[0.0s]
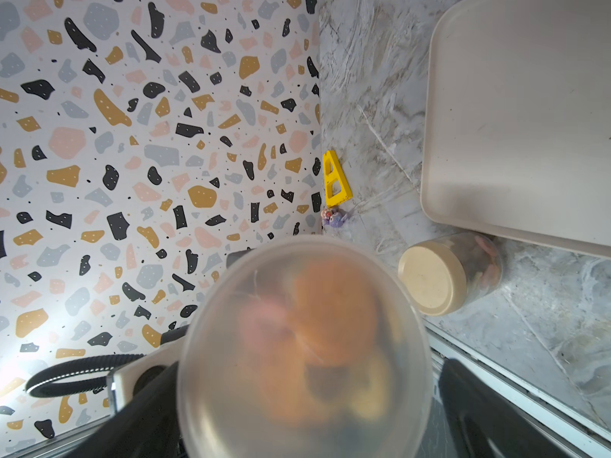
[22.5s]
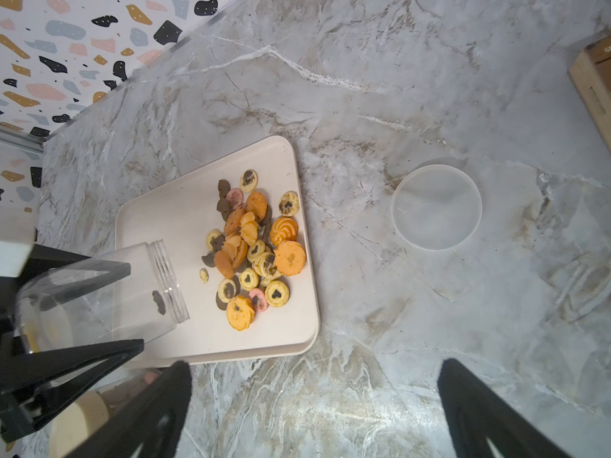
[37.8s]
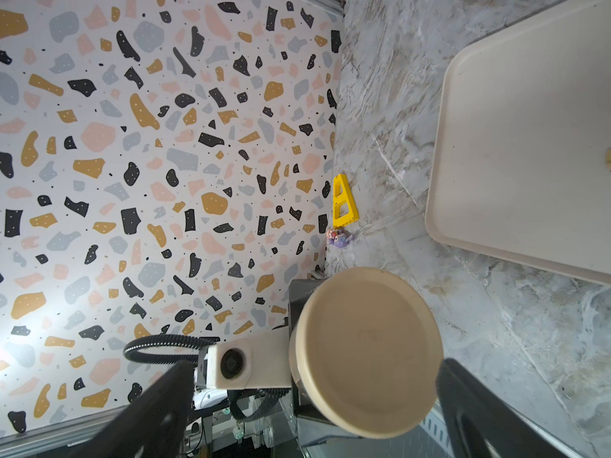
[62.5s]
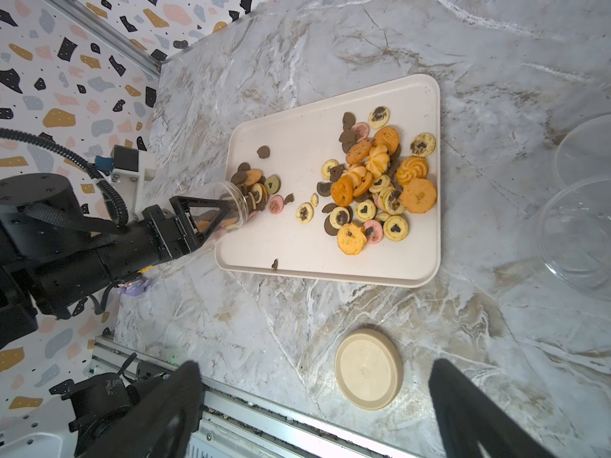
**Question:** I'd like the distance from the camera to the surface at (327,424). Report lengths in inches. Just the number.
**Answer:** 13.3

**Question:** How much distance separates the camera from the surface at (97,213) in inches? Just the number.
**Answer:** 27.1

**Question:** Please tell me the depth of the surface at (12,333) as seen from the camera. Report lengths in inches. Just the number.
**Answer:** 9.7

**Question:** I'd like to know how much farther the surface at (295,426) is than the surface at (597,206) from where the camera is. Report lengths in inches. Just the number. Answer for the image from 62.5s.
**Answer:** 5.0

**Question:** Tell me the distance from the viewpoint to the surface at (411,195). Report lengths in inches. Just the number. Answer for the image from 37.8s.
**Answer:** 18.1

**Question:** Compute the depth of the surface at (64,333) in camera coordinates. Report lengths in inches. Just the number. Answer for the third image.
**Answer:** 23.2

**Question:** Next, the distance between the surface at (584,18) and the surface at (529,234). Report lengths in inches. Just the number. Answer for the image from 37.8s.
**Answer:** 8.5

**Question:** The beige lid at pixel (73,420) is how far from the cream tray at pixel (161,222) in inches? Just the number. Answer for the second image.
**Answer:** 10.3

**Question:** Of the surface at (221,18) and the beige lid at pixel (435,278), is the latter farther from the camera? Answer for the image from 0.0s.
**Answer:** no

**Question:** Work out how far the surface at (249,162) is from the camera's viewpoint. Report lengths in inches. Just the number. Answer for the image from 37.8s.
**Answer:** 27.6

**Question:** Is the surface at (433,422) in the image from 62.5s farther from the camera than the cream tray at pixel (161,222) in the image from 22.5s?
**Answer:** no

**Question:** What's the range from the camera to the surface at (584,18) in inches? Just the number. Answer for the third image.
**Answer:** 10.0

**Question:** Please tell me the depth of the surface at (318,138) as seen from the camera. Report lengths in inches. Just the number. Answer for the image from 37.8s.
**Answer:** 30.2

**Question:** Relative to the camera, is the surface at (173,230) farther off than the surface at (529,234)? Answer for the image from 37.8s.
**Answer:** yes

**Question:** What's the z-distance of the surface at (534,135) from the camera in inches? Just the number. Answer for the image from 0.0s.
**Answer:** 10.7

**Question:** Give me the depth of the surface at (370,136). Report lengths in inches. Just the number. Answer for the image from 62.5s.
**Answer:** 14.5

